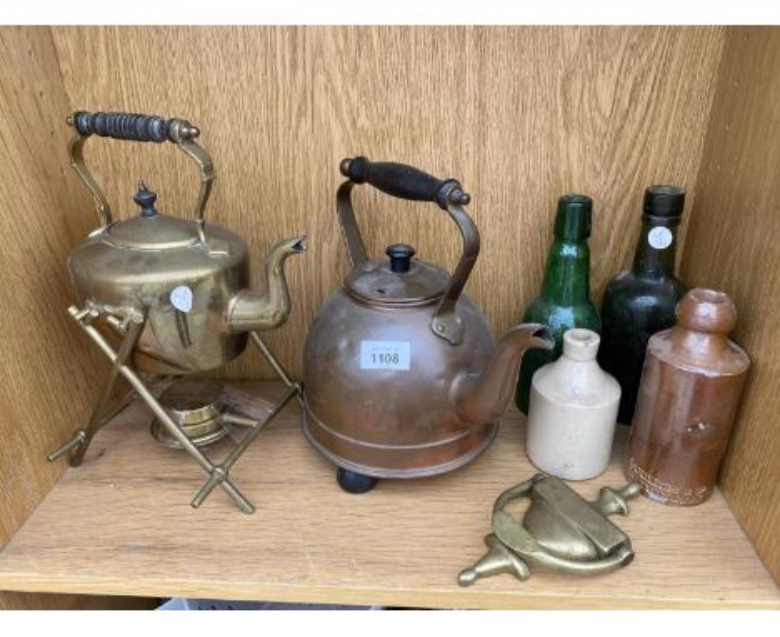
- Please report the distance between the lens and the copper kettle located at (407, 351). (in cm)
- Depth: 72.3 cm.
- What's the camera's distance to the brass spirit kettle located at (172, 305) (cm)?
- The depth is 71.9 cm.
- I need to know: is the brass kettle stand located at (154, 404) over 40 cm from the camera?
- yes
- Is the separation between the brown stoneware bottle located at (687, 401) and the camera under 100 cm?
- yes
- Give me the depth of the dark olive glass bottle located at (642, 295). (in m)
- Close to 0.821 m.
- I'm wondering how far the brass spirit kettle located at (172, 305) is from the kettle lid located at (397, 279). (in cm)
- approx 18.4 cm
